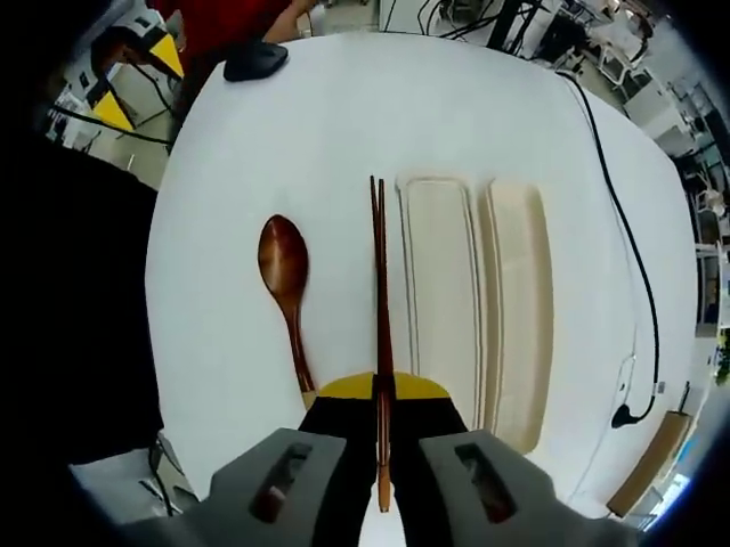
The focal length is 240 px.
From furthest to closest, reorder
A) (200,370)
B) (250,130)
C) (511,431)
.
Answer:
(250,130), (200,370), (511,431)

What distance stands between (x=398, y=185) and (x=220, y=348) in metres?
0.202

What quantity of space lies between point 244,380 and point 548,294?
257 millimetres

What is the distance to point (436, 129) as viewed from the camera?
192 mm

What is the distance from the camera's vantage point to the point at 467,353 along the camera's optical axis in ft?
0.545

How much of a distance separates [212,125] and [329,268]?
0.226 m

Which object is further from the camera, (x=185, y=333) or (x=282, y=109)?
(x=282, y=109)

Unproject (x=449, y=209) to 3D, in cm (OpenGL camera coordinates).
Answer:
(5.6, 4.5, -18.0)

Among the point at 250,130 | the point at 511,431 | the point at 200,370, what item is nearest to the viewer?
the point at 511,431

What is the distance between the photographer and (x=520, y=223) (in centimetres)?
16.6

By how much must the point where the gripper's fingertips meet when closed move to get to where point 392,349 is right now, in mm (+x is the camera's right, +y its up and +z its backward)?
(0, -5, -40)

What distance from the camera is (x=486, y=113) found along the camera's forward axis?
19.6 cm

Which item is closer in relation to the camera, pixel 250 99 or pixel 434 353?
pixel 434 353

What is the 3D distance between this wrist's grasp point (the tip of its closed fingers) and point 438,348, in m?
0.052

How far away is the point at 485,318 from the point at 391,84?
0.240m

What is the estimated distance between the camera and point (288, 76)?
0.202 m

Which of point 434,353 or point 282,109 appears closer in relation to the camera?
point 434,353

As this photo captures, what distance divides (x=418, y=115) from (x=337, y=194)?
111 mm

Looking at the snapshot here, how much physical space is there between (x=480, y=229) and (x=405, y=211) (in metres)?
0.062

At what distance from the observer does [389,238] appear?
0.179 m

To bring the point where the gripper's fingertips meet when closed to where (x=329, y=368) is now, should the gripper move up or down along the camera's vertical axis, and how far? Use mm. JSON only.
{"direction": "down", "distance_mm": 21}

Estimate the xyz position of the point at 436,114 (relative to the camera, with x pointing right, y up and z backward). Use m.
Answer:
(0.056, 0.146, -0.194)

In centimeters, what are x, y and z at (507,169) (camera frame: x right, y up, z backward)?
(11.9, 9.0, -18.8)

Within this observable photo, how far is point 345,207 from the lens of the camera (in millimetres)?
181

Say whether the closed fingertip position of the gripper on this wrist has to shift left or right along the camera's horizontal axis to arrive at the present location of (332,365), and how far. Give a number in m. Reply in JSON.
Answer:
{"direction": "left", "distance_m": 0.045}

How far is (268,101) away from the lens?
197 mm

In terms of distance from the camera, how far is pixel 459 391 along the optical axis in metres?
0.162
